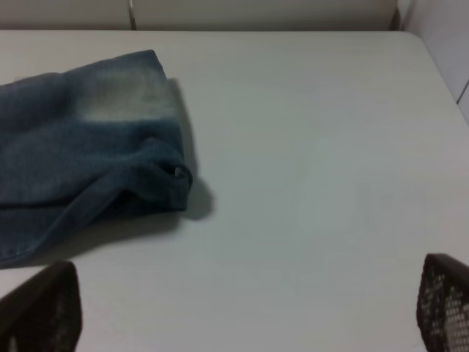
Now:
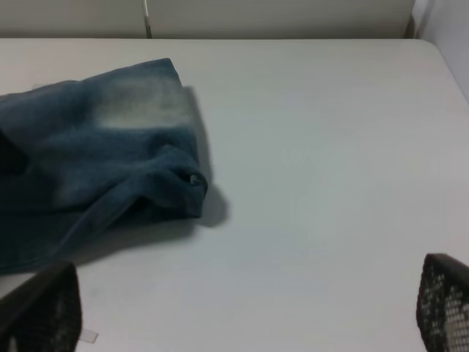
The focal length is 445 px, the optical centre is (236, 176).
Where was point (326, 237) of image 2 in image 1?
[312, 229]
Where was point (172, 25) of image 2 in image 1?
[157, 17]
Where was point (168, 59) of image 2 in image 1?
[152, 51]
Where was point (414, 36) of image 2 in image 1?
[400, 28]
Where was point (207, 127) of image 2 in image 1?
[192, 119]
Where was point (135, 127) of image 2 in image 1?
[119, 120]
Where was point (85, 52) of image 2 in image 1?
[67, 44]
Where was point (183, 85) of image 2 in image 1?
[168, 77]
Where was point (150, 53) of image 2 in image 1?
[134, 45]
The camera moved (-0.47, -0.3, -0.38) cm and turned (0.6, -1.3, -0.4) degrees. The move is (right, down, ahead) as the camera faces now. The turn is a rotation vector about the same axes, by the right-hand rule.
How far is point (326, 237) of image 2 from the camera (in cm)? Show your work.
Same point in image 1: (312, 229)
Lens distortion: small
Corrected for the turn = (312, 229) rotated by (-0.6, 1.3, 0.4) degrees = (322, 235)
Shift in x = 322 - 326 = -4 px, too small to triangulate
Depth by eye ≈ 45.3 cm
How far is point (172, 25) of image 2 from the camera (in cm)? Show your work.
Same point in image 1: (157, 17)
Lens distortion: small
Corrected for the turn = (157, 17) rotated by (-0.6, 1.3, 0.4) degrees = (169, 22)
Shift in x = 169 - 172 = -3 px, too small to triangulate
Depth by eye ≈ 68.1 cm
